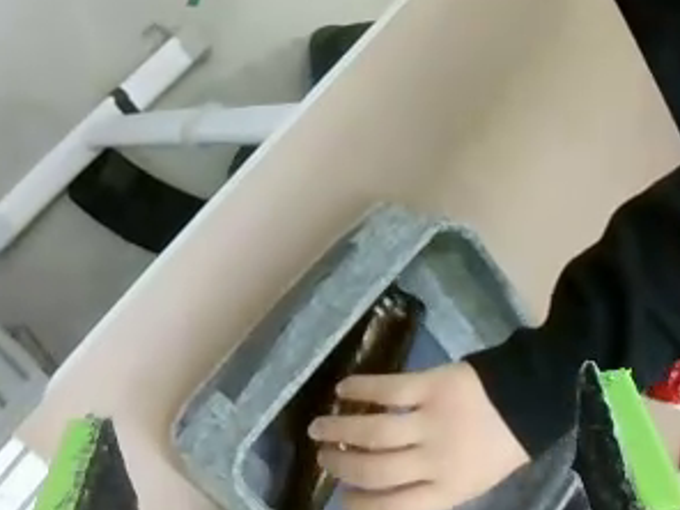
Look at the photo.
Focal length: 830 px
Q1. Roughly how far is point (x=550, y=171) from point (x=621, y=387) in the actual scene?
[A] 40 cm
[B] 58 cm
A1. [B] 58 cm

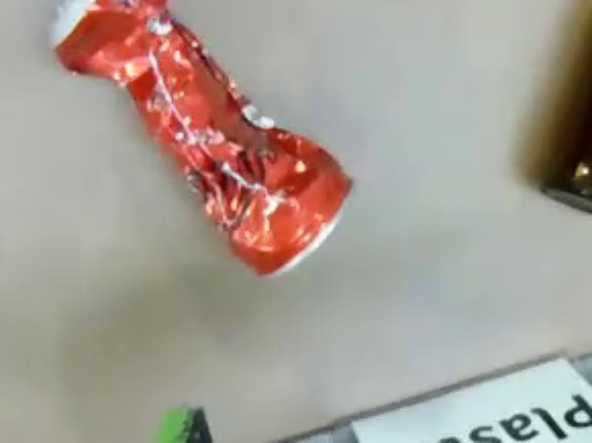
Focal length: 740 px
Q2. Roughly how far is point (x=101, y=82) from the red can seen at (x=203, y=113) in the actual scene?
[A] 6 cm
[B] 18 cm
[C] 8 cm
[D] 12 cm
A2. [A] 6 cm

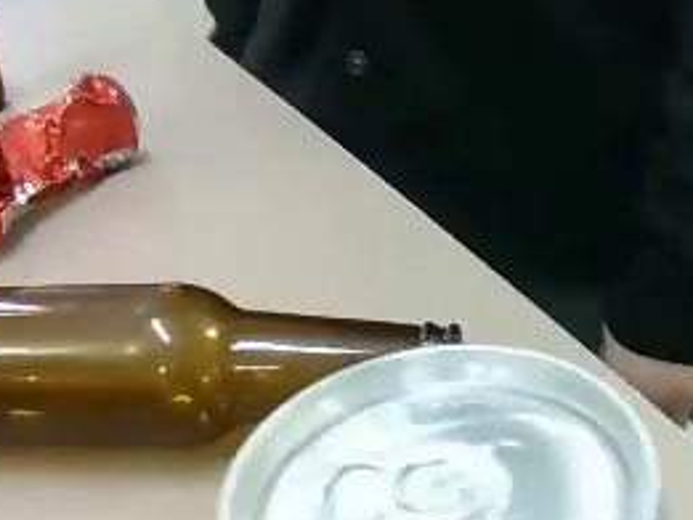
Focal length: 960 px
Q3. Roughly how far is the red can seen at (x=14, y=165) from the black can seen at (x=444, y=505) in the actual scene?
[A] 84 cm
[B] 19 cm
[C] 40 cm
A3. [C] 40 cm

